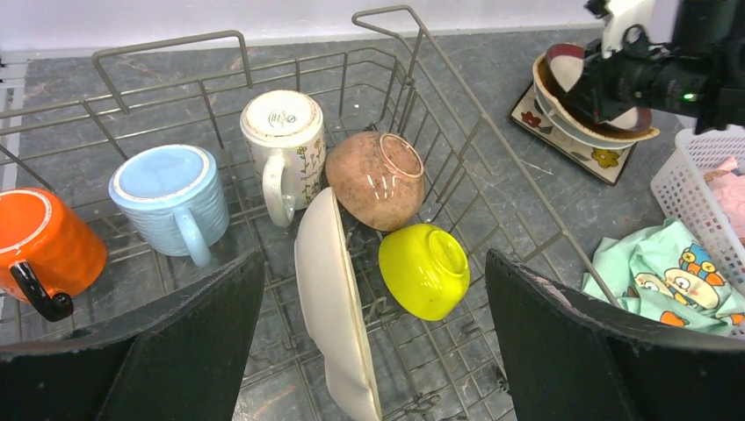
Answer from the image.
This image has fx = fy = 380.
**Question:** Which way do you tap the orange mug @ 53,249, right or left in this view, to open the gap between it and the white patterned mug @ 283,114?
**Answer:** Left

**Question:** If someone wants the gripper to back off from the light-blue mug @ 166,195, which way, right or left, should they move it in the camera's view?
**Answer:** Right

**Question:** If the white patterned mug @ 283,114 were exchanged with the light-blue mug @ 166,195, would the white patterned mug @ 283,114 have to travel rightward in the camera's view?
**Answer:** No

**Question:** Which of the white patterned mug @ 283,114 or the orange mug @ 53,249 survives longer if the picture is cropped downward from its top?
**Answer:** The orange mug

